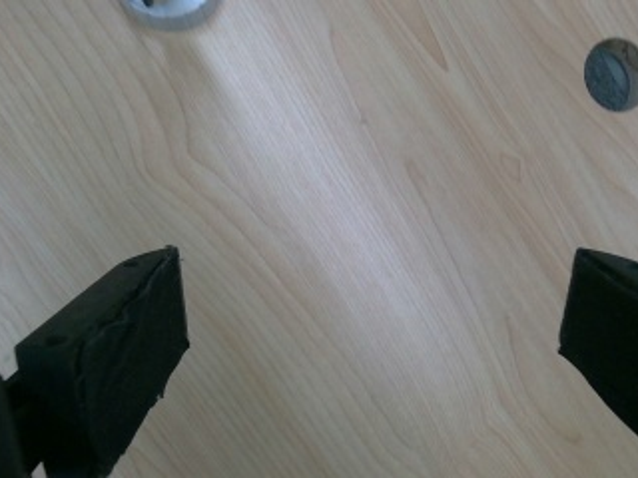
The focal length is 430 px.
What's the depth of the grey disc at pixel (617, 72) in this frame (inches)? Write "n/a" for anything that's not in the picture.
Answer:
approximately 11.0 in
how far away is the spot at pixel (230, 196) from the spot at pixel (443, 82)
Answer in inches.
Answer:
approximately 5.8 in
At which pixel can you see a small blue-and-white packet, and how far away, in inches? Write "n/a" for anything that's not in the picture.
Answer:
n/a
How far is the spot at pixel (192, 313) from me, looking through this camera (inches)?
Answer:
approximately 9.7 in
